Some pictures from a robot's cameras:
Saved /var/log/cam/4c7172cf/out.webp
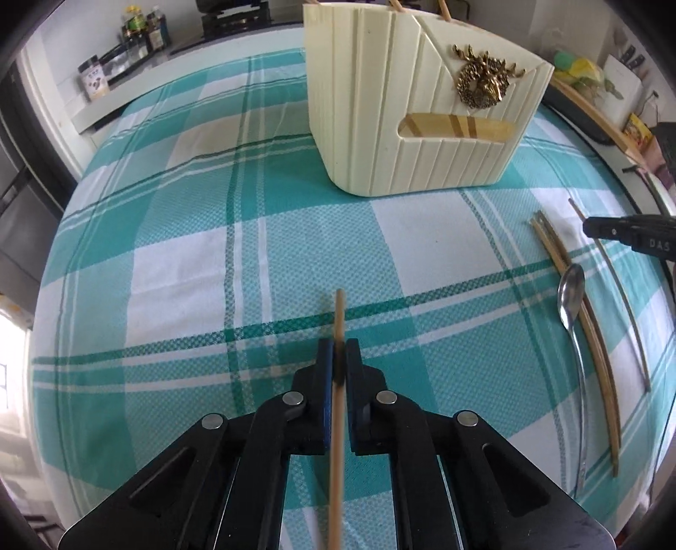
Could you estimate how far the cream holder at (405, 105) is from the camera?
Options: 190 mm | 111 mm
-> 111 mm
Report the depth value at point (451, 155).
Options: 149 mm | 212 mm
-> 149 mm
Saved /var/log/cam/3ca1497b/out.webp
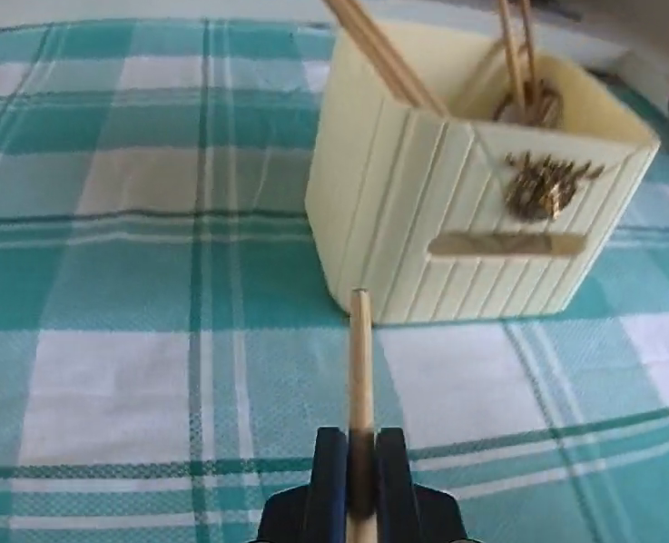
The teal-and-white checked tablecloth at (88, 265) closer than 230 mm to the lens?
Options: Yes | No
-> No
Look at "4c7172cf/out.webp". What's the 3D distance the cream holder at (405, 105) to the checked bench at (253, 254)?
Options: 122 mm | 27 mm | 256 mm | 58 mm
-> 122 mm
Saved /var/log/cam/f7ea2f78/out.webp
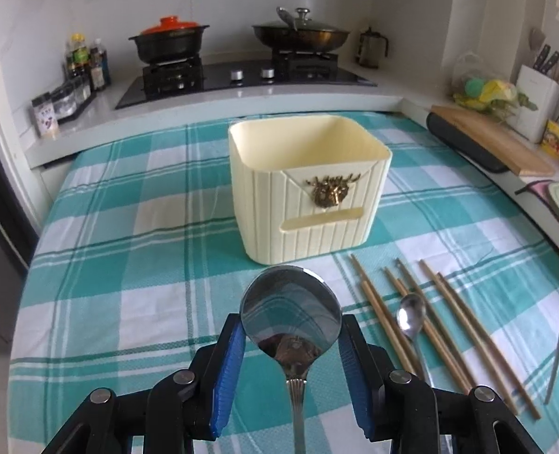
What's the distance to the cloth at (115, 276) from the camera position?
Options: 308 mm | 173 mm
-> 308 mm
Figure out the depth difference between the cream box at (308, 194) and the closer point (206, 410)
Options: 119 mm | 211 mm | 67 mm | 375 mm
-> 211 mm
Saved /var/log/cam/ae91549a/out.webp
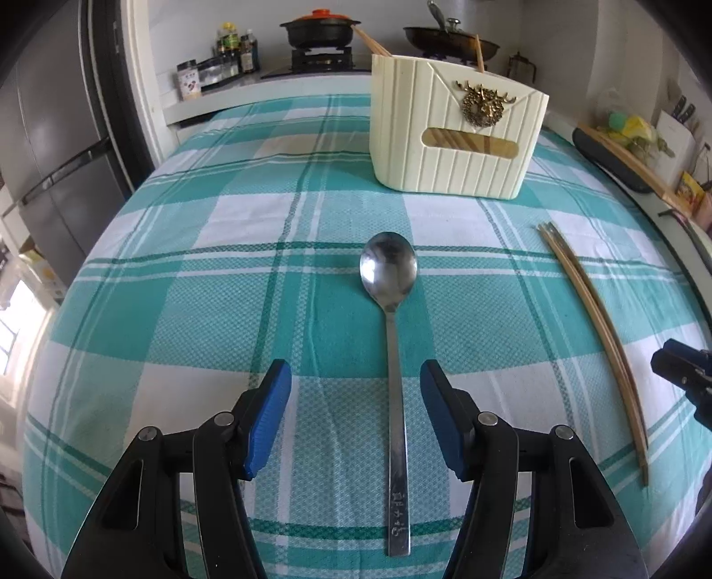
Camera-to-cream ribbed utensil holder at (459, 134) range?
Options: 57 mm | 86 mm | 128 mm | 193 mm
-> 193 mm
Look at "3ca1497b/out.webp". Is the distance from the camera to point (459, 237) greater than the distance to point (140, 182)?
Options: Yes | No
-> No
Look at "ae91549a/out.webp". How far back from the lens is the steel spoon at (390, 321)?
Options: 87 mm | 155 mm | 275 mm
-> 155 mm
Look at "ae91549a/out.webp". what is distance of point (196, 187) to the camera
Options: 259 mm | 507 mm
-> 259 mm
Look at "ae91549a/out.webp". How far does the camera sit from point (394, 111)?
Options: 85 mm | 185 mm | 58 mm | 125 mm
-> 185 mm
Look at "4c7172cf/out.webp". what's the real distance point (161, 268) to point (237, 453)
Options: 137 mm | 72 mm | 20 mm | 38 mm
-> 137 mm
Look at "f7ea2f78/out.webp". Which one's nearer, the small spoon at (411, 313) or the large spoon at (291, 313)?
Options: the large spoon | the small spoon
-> the large spoon
